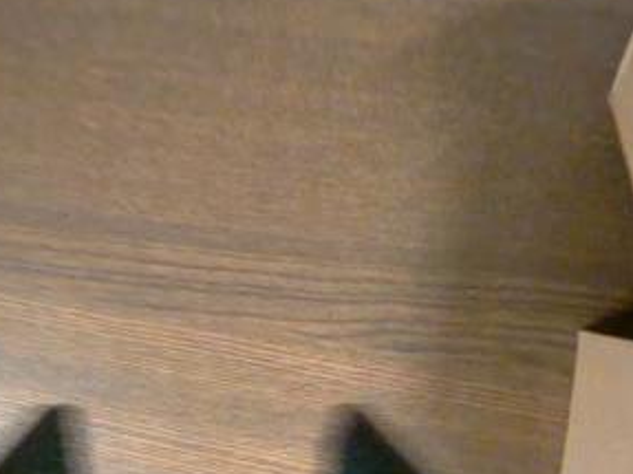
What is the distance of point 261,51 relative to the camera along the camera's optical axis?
1.158 feet

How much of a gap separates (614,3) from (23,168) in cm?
30.0

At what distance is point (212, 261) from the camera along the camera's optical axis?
34.7 cm

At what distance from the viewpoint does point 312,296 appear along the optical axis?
0.345 metres

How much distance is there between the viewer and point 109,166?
0.352 meters

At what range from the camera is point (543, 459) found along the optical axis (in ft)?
1.108

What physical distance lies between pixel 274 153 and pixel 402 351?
11.1 cm

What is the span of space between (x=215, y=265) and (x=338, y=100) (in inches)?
3.95

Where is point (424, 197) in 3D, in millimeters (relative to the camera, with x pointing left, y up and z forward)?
(-49, 19, 346)

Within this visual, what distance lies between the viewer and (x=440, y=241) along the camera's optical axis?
0.345 m

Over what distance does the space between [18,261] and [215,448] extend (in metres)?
0.135

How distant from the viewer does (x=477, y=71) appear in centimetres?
34.9

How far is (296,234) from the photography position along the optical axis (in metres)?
0.347

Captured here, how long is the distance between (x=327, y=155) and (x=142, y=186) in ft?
0.305

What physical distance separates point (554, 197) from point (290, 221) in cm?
12.2

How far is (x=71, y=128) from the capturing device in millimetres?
353

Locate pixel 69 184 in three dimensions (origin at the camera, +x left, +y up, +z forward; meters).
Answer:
(0.126, 0.027, 0.351)

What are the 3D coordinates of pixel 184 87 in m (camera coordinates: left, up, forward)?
(0.067, 0.076, 0.353)
